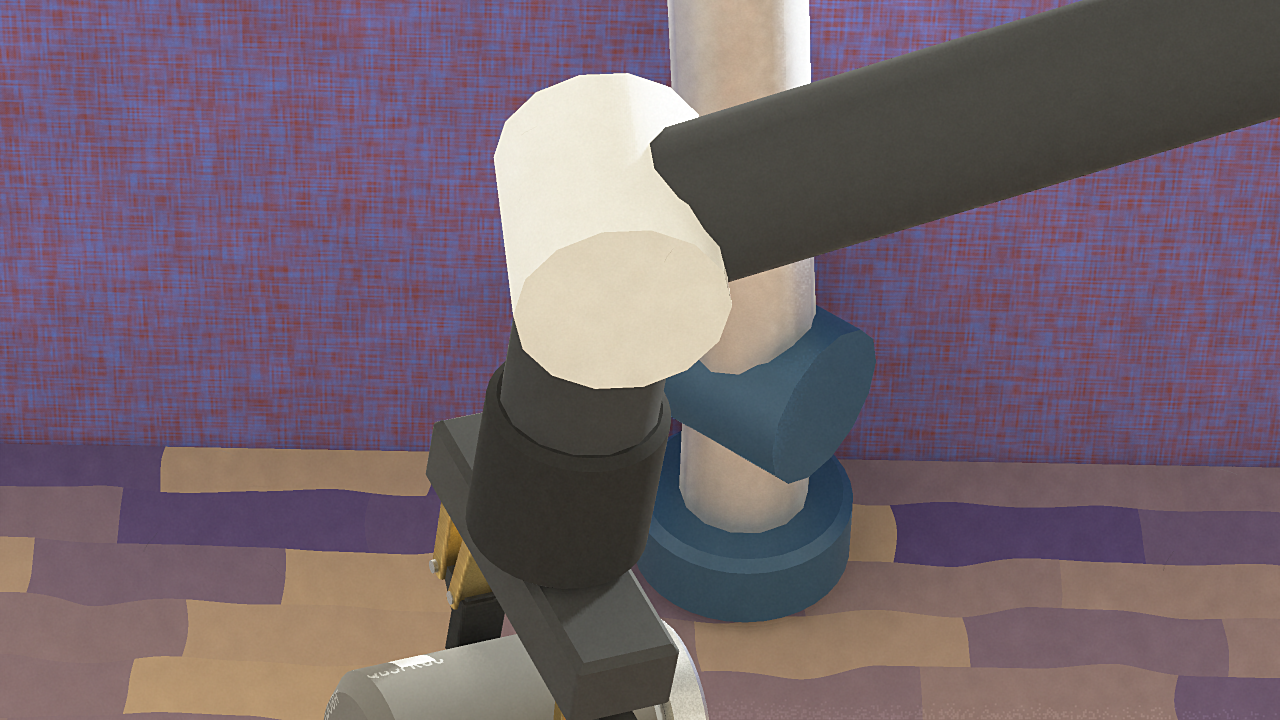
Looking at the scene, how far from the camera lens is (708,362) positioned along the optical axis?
2.187 m

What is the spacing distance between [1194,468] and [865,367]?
18.1 centimetres

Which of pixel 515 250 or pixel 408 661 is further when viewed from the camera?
pixel 408 661

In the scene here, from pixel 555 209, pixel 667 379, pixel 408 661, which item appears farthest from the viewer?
pixel 667 379

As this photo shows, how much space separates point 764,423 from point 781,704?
0.390 ft

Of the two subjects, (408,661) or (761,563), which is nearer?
(408,661)

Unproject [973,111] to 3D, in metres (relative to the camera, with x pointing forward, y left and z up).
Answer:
(1.705, -0.098, 0.073)

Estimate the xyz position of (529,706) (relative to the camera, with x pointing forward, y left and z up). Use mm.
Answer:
(1864, 35, -111)

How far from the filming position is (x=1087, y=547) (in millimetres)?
2294

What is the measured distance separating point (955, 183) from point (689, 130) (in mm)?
82

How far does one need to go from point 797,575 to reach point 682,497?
0.055 meters

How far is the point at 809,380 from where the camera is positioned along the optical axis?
2.181 m

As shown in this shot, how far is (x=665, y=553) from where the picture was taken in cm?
224.6

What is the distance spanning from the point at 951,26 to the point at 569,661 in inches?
18.04

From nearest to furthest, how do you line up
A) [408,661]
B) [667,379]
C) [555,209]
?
[555,209], [408,661], [667,379]

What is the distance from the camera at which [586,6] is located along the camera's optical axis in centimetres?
216.5

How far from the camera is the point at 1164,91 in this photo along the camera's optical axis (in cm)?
169.8

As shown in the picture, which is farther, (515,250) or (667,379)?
(667,379)

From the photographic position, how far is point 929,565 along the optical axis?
7.496 feet

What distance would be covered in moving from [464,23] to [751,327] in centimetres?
15.6

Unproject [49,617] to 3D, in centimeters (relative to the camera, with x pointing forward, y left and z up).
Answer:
(225.1, 22.9, -10.0)

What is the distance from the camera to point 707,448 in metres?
2.221

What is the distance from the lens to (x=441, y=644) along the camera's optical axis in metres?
2.247
